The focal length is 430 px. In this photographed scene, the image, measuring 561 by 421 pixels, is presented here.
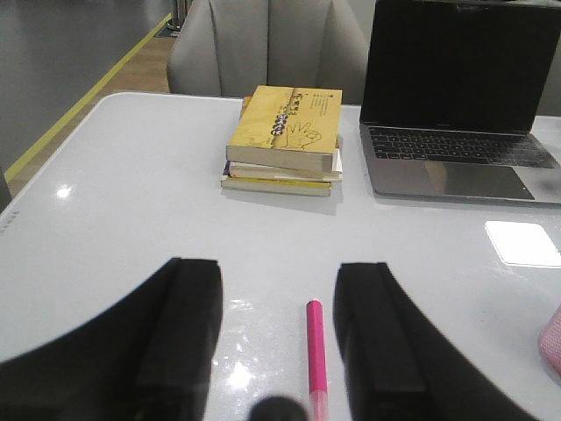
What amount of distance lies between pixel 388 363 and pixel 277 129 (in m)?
0.545

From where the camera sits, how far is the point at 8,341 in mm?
393

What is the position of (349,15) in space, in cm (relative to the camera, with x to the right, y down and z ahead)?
(15.9, -41.0, 101.1)

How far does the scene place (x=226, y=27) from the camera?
1.015 metres

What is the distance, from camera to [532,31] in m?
0.685

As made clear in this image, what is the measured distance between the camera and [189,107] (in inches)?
31.10

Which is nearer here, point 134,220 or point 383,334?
point 383,334

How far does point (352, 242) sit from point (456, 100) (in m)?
0.371

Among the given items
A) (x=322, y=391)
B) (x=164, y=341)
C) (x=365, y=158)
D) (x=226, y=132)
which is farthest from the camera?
(x=226, y=132)

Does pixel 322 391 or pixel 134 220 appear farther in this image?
pixel 134 220

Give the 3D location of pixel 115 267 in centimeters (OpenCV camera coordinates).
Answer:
(-18.1, 8.3, 47.2)

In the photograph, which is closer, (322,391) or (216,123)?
(322,391)

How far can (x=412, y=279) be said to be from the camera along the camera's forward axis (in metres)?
0.479

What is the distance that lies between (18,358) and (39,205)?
21.56 inches

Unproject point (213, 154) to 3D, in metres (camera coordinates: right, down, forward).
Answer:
(-0.105, -0.056, 0.667)

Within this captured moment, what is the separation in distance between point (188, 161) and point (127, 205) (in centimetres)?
12.4

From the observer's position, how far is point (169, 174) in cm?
61.8

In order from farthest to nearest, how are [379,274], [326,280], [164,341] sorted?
[326,280] → [379,274] → [164,341]

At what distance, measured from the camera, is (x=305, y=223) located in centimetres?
54.7

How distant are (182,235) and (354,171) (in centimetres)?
27.7

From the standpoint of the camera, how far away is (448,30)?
2.255 ft

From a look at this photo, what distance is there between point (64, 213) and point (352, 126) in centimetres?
47.9

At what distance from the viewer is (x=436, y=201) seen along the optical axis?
1.958 feet
